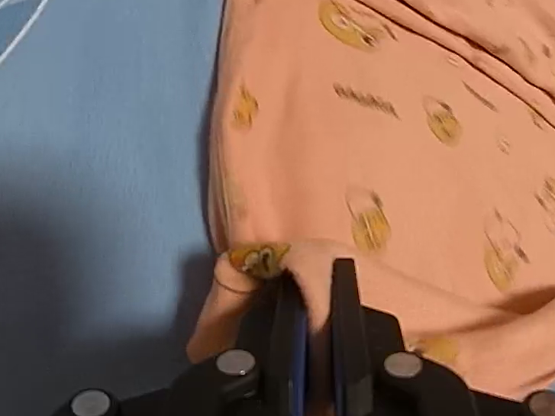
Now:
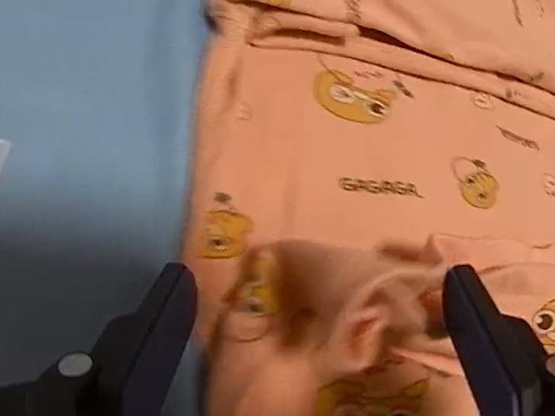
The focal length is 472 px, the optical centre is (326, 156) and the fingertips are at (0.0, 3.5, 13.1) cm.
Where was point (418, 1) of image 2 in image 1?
out of view
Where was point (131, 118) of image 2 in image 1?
out of view
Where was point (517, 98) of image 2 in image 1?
[483, 64]
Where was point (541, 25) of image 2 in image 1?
[509, 13]
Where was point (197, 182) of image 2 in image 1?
[223, 58]
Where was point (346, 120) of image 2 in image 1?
[342, 42]
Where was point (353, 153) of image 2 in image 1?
[345, 69]
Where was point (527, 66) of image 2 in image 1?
[494, 38]
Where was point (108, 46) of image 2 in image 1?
out of view
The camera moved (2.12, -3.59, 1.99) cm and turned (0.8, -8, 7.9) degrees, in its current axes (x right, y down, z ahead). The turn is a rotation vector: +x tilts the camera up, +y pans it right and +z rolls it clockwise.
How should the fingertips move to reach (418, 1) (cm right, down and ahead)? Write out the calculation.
Match in image 1: out of view, so can't triangulate
Estimated depth: about 20.7 cm
Right of the camera: about 4.3 cm
Down from the camera: about -7.2 cm
From the fingertips = (right, down, depth) - fingertips = (4.3, -7.2, 20.7) - (0.0, 3.5, 13.1) = (4.3, -10.7, 7.6) cm
Is that point where the fingertips would close? no
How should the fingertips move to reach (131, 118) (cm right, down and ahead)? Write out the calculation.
Match in image 1: out of view, so can't triangulate
Estimated depth: about 14.7 cm
Right of the camera: about -6.5 cm
Down from the camera: about -1.3 cm
From the fingertips = (right, down, depth) - fingertips = (-6.5, -1.3, 14.7) - (0.0, 3.5, 13.1) = (-6.5, -4.8, 1.6) cm
Is that point where the fingertips would close? no
